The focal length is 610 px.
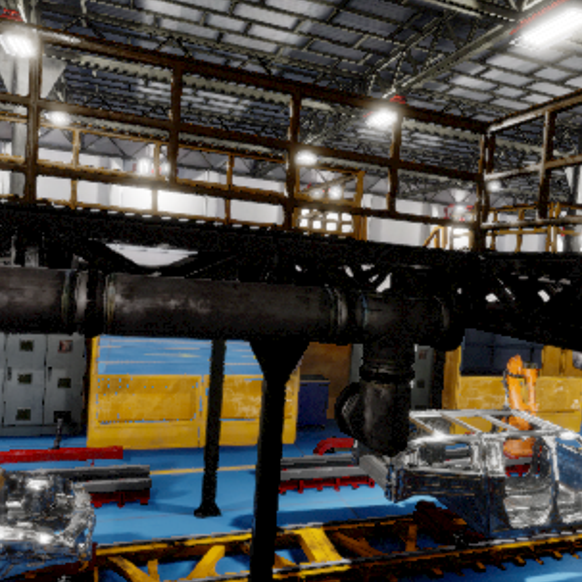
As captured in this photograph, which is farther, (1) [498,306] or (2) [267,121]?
(2) [267,121]

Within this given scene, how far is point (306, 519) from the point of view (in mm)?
9543

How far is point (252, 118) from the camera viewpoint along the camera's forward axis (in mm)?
23739

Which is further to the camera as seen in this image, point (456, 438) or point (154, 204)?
point (154, 204)

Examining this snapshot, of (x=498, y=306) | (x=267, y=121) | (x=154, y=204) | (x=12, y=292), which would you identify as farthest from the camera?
(x=267, y=121)

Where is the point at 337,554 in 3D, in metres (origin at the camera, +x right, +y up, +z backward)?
(0.64, -3.42, -7.89)

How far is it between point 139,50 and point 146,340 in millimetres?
24732

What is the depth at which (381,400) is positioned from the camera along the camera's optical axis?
5.49 m

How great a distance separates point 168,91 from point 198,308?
17710mm

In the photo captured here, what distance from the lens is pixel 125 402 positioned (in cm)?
1293

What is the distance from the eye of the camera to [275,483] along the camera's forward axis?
5836 millimetres

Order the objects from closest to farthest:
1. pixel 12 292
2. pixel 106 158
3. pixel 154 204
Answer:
pixel 12 292 < pixel 154 204 < pixel 106 158

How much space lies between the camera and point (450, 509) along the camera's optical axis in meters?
8.79

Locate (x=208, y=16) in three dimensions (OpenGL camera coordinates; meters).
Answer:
(-1.63, 6.00, -14.42)

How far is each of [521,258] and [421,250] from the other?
1031mm

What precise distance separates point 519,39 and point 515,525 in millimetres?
7276

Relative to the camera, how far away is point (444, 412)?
917 centimetres

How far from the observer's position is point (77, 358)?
13.9 m

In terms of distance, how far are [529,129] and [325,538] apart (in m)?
16.5

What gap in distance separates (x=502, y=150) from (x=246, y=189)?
16.6 meters

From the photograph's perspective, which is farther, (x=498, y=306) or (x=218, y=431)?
(x=218, y=431)

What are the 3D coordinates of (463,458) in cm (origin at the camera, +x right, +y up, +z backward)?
(358, -346, -1208)

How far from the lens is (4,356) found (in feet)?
44.7
